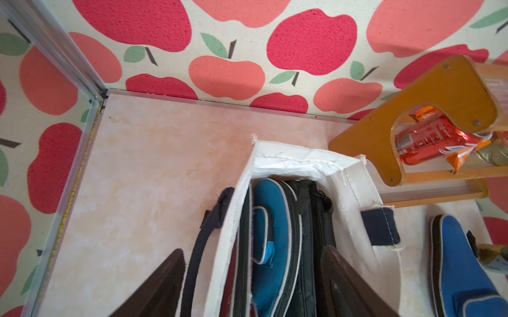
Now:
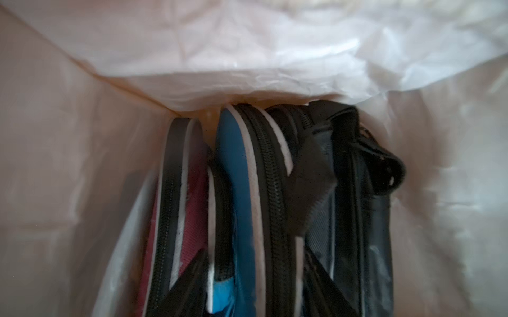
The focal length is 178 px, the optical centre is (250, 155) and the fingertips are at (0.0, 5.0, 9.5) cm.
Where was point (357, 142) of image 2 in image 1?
[316, 193]
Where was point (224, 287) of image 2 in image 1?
[271, 244]
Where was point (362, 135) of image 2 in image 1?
[318, 190]
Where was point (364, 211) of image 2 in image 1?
[322, 218]
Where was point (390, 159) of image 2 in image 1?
[330, 199]
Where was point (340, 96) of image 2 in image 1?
[311, 177]
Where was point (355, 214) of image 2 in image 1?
[320, 217]
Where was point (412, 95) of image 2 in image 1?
[329, 177]
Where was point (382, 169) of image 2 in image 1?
[326, 202]
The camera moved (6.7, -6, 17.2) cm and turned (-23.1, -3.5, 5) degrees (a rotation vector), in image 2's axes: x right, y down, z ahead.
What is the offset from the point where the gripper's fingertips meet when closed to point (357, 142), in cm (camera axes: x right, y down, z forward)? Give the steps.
In image 1: (316, 193)
Lens distortion: small, but non-square pixels can throw off triangulation
Depth by eye ≈ 9.1 cm
Right of the camera = (x − centre x) × depth ÷ focal length = (357 − 250) × 9.1 ÷ 178 = 5.5 cm
Down from the camera = (y − centre y) × depth ÷ focal length = (142 − 155) × 9.1 ÷ 178 = -0.7 cm
Offset = (right, down, depth) − fingertips = (5.5, -0.7, 9.1) − (0.0, 5.0, 9.5) = (5.5, -5.7, -0.4) cm
Between the fingers? no
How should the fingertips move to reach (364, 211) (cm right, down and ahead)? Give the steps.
In image 1: (322, 218)
Lens distortion: small, but non-square pixels can throw off triangulation
Depth by eye ≈ 9.0 cm
Right of the camera = (x − centre x) × depth ÷ focal length = (364 − 250) × 9.0 ÷ 178 = 5.8 cm
Down from the camera = (y − centre y) × depth ÷ focal length = (211 − 155) × 9.0 ÷ 178 = 2.8 cm
Offset = (right, down, depth) − fingertips = (5.8, 2.8, 9.0) − (0.0, 5.0, 9.5) = (5.8, -2.2, -0.5) cm
Between the fingers? no
